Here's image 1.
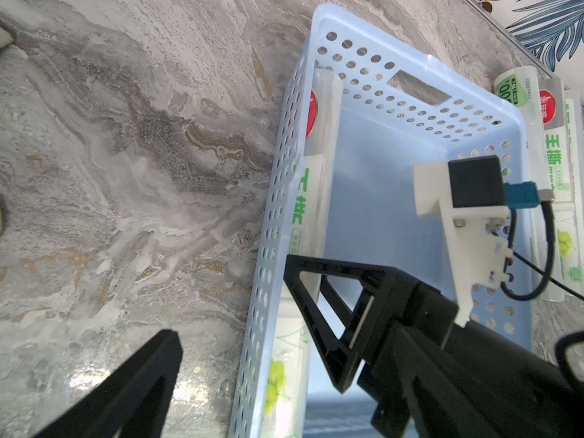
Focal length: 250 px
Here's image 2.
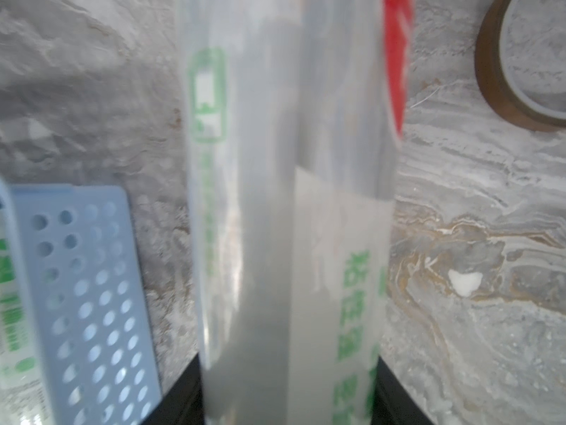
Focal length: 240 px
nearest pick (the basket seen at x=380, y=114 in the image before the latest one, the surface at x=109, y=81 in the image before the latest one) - The surface at x=109, y=81 in the image before the latest one.
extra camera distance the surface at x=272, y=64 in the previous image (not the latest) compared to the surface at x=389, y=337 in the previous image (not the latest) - 109 millimetres.
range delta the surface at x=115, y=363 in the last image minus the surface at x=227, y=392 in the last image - 121 millimetres.
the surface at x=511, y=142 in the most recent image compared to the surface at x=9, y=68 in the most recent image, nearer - The surface at x=511, y=142 in the most recent image.
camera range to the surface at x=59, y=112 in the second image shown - 204 millimetres.
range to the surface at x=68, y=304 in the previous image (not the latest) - 171 millimetres.
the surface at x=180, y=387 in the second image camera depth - 67 millimetres.
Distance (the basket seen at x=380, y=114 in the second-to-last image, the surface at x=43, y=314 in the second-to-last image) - 331 millimetres.
